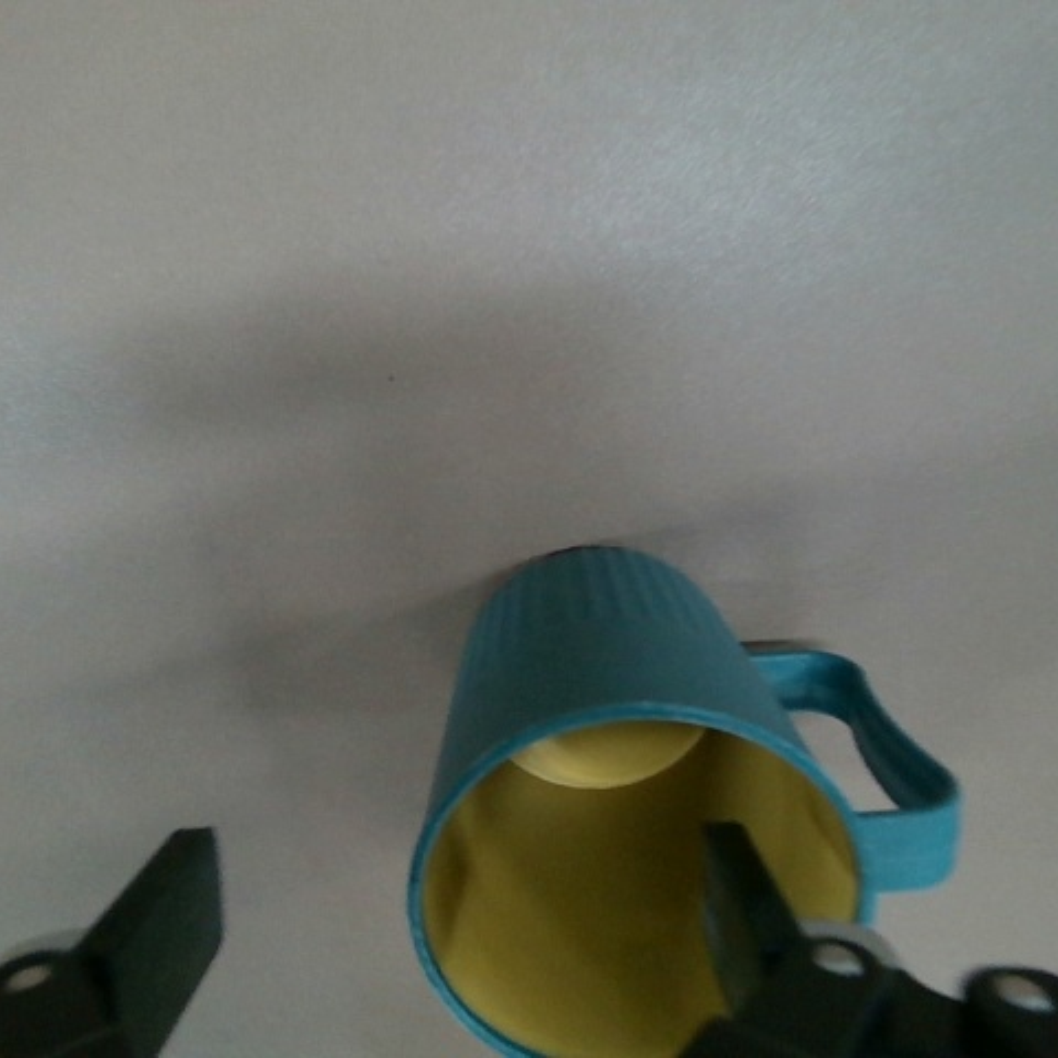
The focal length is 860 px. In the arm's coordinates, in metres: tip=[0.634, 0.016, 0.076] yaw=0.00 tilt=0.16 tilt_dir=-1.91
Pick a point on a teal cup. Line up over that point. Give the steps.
Teal cup: at (563, 876)
Going straight down, the gripper lands at: (460, 842)
Offset right in the image ~ 0.021 m
Offset up in the image ~ -0.040 m
Image right, in the arm's axes = (cos(yaw), sin(yaw)) = (cos(0.00), sin(0.00)) = (1.000, 0.000)
Image up, in the arm's axes = (-sin(yaw), cos(yaw)) = (0.000, 1.000)
Move = offset right * image right + offset up * image up = 0.021 * (1.000, 0.000) + (-0.040) * (0.000, 1.000) = (0.021, -0.040) m
Target = tip + move = (0.634, 0.016) + (0.021, -0.040) = (0.655, -0.024) m
Length of the move = sqrt(0.021**2 + (-0.040)**2) = 0.045 m
Lined up before the move (within 0.02 m)? 0.045 >= 0.02, so no
